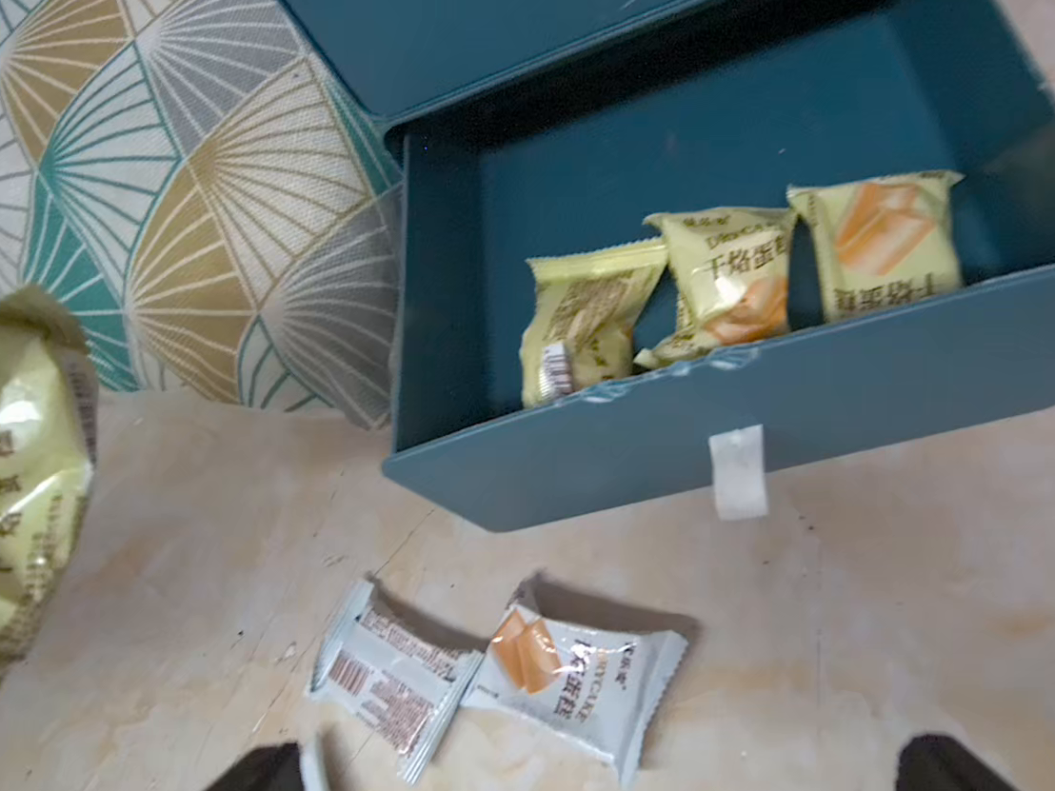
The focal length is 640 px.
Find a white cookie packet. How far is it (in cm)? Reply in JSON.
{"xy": [578, 678], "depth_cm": 25.8}
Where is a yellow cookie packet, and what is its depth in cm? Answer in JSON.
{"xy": [730, 245], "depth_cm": 21.0}
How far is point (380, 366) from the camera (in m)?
0.278
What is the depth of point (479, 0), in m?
0.186
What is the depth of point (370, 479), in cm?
35.4
